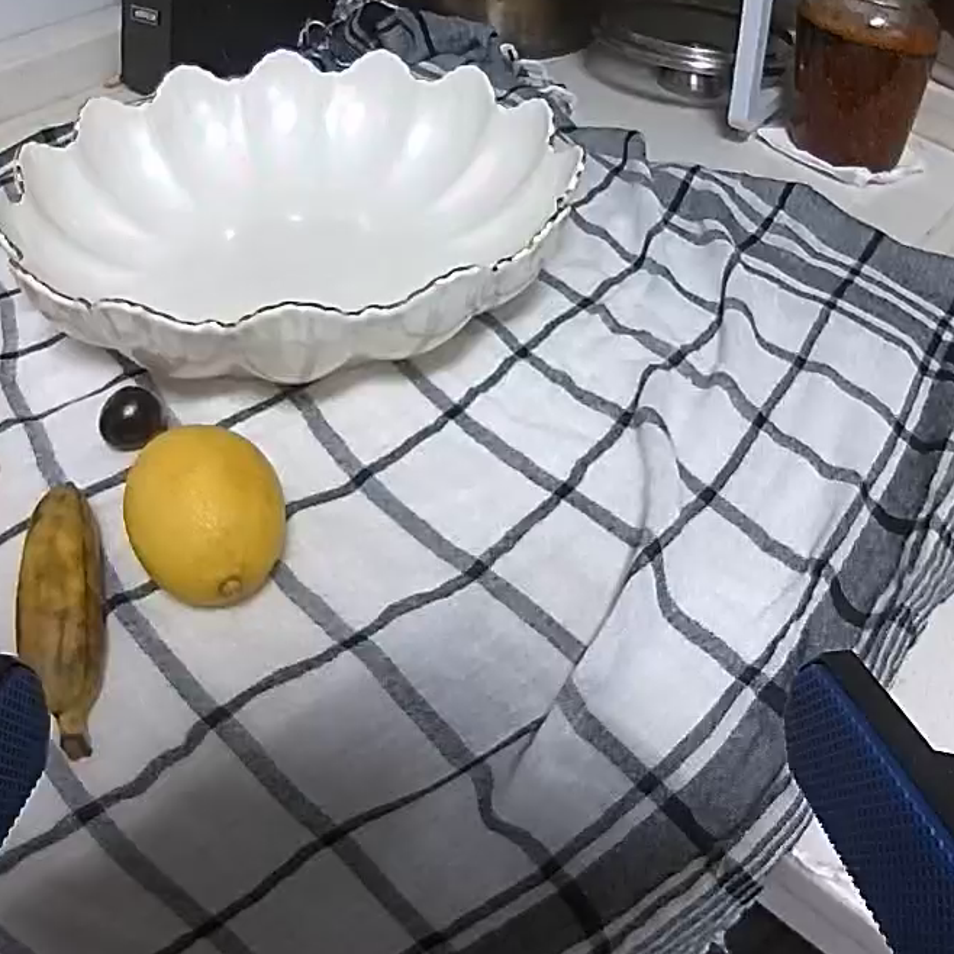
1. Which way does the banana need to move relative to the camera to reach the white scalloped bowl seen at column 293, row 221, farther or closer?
farther
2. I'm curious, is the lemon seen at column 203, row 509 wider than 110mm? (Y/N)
N
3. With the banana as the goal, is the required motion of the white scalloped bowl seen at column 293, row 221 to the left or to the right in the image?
left
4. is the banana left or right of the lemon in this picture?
left
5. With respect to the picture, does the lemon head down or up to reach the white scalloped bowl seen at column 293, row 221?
up
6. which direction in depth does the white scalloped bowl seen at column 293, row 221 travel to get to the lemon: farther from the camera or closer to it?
closer
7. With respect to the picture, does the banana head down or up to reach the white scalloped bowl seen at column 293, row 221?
up
